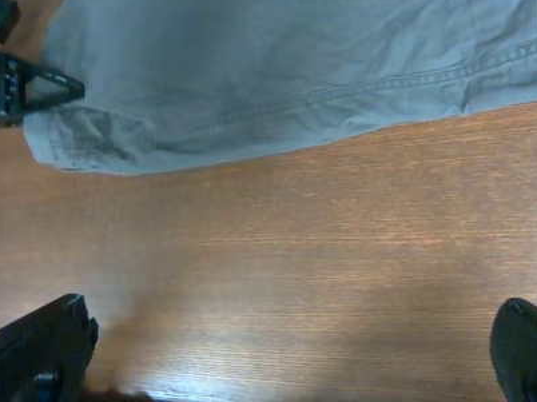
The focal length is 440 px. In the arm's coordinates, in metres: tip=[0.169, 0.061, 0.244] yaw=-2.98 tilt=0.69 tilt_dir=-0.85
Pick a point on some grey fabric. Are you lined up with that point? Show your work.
Grey fabric: at (261, 39)
Spot straight below the gripper: (428, 250)
Offset right in the image ≈ -0.143 m
Offset up in the image ≈ 0.192 m
Image right, in the arm's axes = (cos(yaw), sin(yaw)) = (cos(-2.98), sin(-2.98)) = (-0.987, -0.161)
Image up, in the arm's axes = (-sin(yaw), cos(yaw)) = (0.161, -0.987)
Move = offset right × image right + offset up × image up = -0.143 × (-0.987, -0.161) + 0.192 × (0.161, -0.987) = (0.172, -0.166) m
Goal = tip + move = (0.169, 0.061) + (0.172, -0.166) = (0.341, -0.105) m
Length of the move = √(0.172² + (-0.166)²) = 0.239 m
Lined up (within 0.02 m)? 0.239 ≥ 0.02, so no
